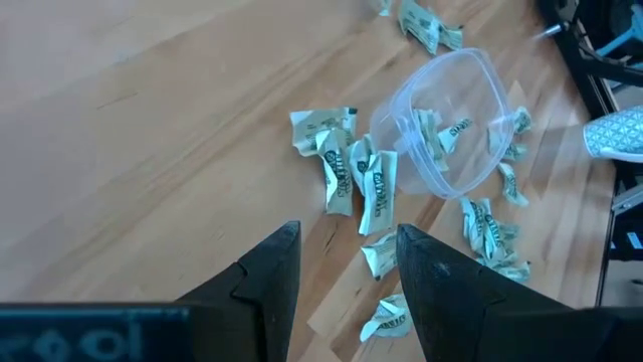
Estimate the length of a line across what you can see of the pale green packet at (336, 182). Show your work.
Physical size ≈ 5.7 cm
Endpoints: (329, 129), (341, 213)
Apparent size = √((341 − 329)² + (213 − 129)²) = 85 px
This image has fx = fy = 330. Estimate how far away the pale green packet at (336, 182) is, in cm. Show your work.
Depth = focal length × physical size / apparent size = 330 × 5.7 / 85 = 22.1 cm
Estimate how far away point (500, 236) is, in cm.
31.5
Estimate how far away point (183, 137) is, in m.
0.176
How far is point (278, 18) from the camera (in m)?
0.227
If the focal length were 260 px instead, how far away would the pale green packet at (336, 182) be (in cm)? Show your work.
Depth = focal length × physical size / apparent size = 260 × 5.7 / 85 = 17.4 cm
